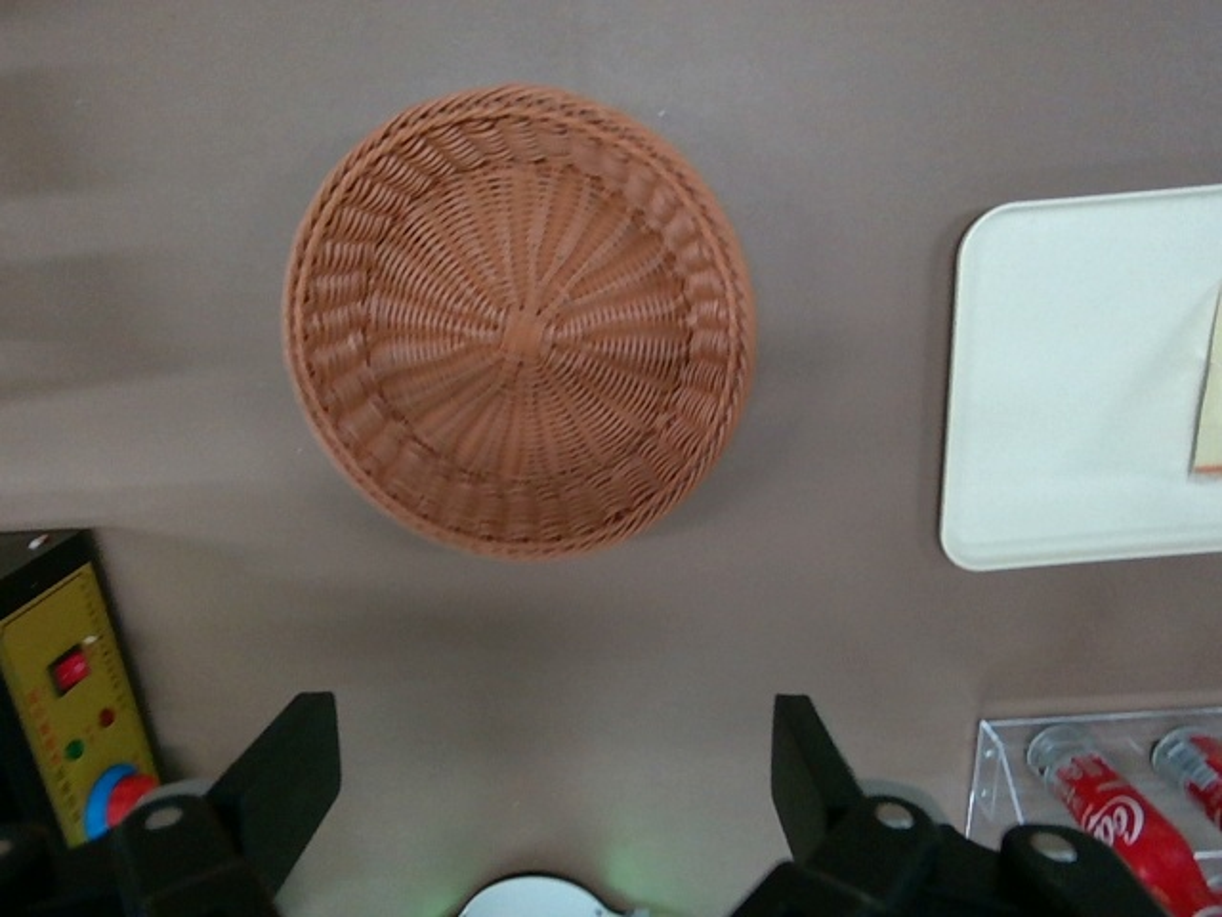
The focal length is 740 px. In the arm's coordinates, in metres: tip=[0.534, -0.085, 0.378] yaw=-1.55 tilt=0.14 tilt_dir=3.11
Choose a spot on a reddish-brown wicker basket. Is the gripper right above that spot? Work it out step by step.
Reddish-brown wicker basket: pixel (520, 314)
Going straight down, the gripper lands at: (598, 387)
Error right in the image ≈ -0.051 m
Error up in the image ≈ 0.050 m
Image right, in the arm's axes = (cos(yaw), sin(yaw)) = (cos(-1.55), sin(-1.55)) = (0.021, -1.000)
Image up, in the arm's axes = (-sin(yaw), cos(yaw)) = (1.000, 0.021)
Move = error right · image right + error up · image up = -0.051 · (0.021, -1.000) + 0.050 · (1.000, 0.021) = (0.049, 0.052) m
New position = tip + move = (0.534, -0.085) + (0.049, 0.052) = (0.583, -0.033) m
Length of the move = √(0.049² + 0.052²) = 0.071 m
Lined up (within 0.02 m)? 0.071 ≥ 0.02, so no
